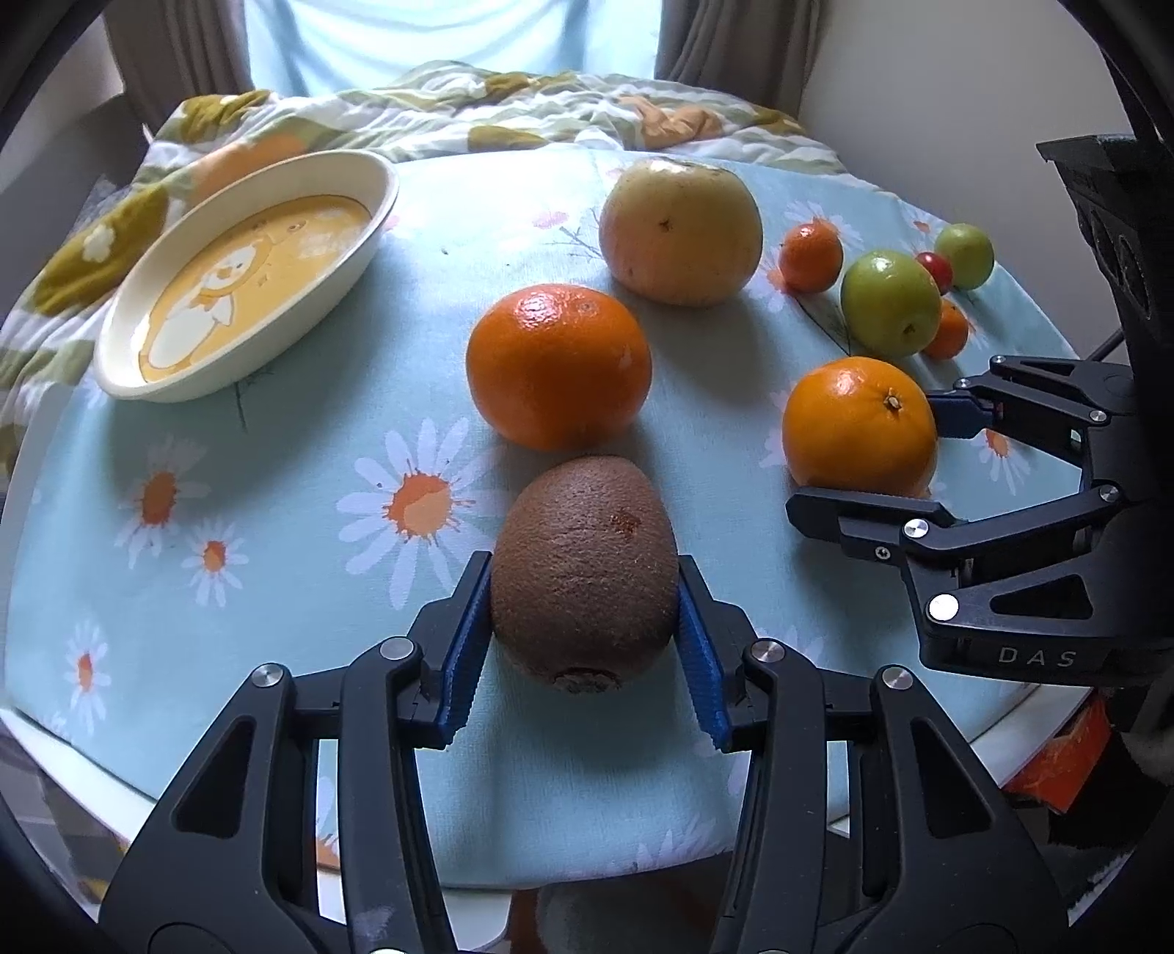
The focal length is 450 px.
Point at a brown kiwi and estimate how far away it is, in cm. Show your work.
Pixel: (585, 558)
Opposite edges: (491, 574), (676, 574)
Size in pixels = 676 - 491 = 185 px
Real size ≈ 4.4 cm
Distance from the camera = focal length · real size / size in pixels = 450 · 4.4 / 185 = 10.7 cm
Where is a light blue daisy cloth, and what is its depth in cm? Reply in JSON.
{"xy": [287, 514], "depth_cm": 13.6}
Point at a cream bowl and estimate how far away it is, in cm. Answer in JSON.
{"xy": [352, 173], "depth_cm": 21.1}
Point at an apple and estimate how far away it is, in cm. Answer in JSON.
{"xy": [890, 299], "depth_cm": 16.2}
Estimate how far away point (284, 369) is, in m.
0.17
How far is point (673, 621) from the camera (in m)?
0.10
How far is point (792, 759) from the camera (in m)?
0.05
